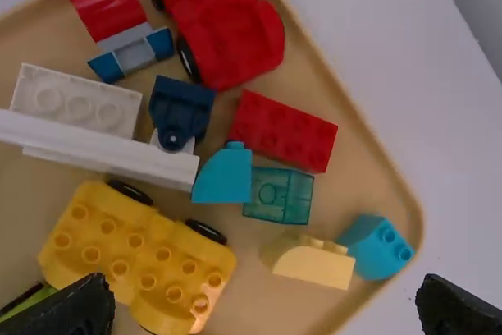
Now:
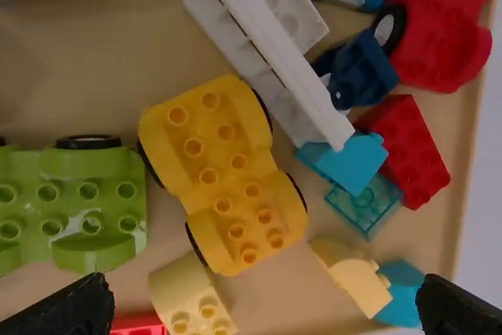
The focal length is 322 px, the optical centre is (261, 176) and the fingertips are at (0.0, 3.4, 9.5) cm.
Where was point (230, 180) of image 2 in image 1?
[138, 258]
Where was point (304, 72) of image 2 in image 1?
[124, 146]
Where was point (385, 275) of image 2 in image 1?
[340, 242]
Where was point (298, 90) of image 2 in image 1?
[127, 163]
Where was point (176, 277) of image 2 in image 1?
out of view
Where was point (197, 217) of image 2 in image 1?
[134, 305]
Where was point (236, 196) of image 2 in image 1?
[153, 267]
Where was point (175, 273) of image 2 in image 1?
out of view
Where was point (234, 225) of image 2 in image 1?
[168, 290]
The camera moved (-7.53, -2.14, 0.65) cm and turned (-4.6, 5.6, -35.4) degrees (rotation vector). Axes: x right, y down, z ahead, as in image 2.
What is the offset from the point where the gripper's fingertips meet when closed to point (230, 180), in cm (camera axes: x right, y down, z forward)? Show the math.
Same point in image 1: (138, 258)
Lens distortion: small
With the camera's turn undone = (138, 258) rotated by (4.6, -5.6, 35.4) degrees = (85, 137)
Parallax in x = 85 - 230 = -145 px
Pixels from centre = 85 - 261 = -176 px
Depth = (focal length · move right - pixels from centre · move ahead) / parallax = (322 · (-7.53) - (-176) · 0.65) / (-145) = (-2424.66 - (-114.4)) / (-145) = -2310.26 / (-145) = 15.9 cm
Right of the camera = (x - centre x) · depth / focal length = (230 - 261) · 15.9 / 322 = -1.5 cm
Down from the camera = (y - centre y) · depth / focal length = (180 - 176) · 15.9 / 322 = 0.2 cm
From the fingertips = (right, down, depth) - fingertips = (-1.5, 0.2, 15.9) - (0.0, 3.4, 9.5) = (-1.5, -3.2, 6.4) cm
Would the fingertips close on that exact spot? no
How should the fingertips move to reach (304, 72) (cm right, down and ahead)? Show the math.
Same point in image 1: (124, 146)
Lens distortion: small
With the camera's turn undone = (124, 146) rotated by (4.6, -5.6, 35.4) degrees = (138, 31)
Parallax in x = 138 - 304 = -166 px
Pixels from centre = 138 - 261 = -123 px
Depth = (focal length · move right - pixels from centre · move ahead) / parallax = (322 · (-7.53) - (-123) · 0.65) / (-166) = (-2424.66 - (-79.95)) / (-166) = -2344.71 / (-166) = 14.1 cm
Right of the camera = (x - centre x) · depth / focal length = (304 - 261) · 14.1 / 322 = 1.9 cm
Down from the camera = (y - centre y) · depth / focal length = (72 - 176) · 14.1 / 322 = -4.6 cm
From the fingertips = (right, down, depth) - fingertips = (1.9, -4.6, 14.1) - (0.0, 3.4, 9.5) = (1.9, -8.0, 4.6) cm
Would the fingertips close on that exact spot? no
